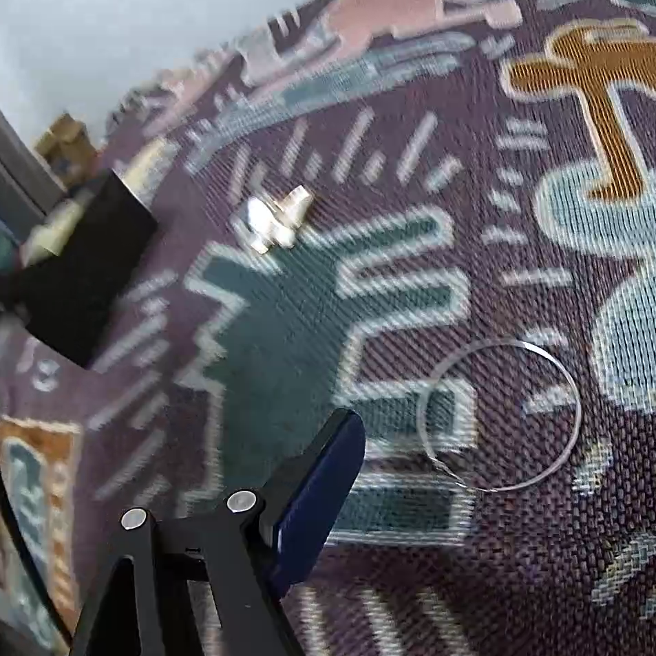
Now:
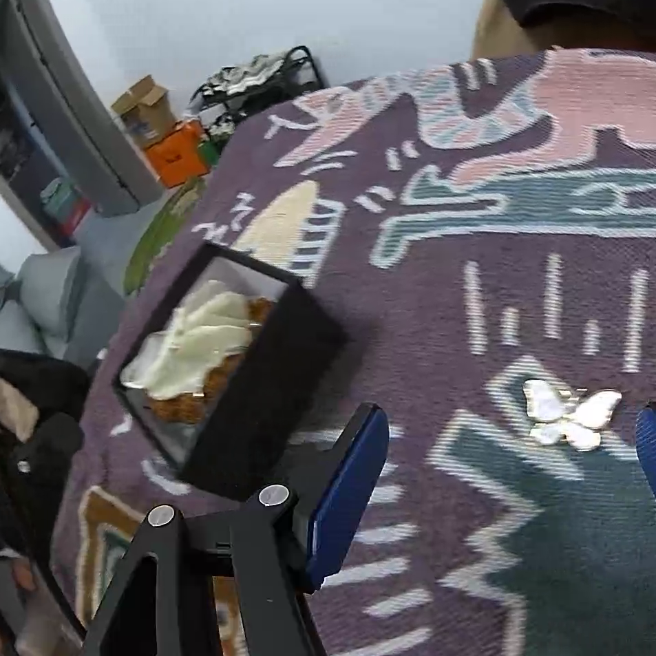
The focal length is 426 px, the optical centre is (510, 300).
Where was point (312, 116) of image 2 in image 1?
[171, 92]
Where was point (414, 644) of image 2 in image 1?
[156, 450]
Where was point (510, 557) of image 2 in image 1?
[219, 349]
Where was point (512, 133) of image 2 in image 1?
[309, 57]
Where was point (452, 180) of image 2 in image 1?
[254, 102]
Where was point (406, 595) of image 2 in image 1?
[153, 402]
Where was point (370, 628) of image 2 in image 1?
[134, 443]
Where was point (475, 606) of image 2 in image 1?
[193, 401]
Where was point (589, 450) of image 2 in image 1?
[291, 246]
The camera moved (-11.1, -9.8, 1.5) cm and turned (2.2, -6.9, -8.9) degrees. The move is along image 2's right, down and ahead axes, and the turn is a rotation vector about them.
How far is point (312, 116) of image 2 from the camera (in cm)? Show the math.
In image 1: (171, 92)
Lens distortion: too large to triangulate
Depth by eye ≈ 36.8 cm
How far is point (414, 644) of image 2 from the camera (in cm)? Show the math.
In image 1: (156, 450)
Lens distortion: too large to triangulate
Depth by eye ≈ 13.3 cm
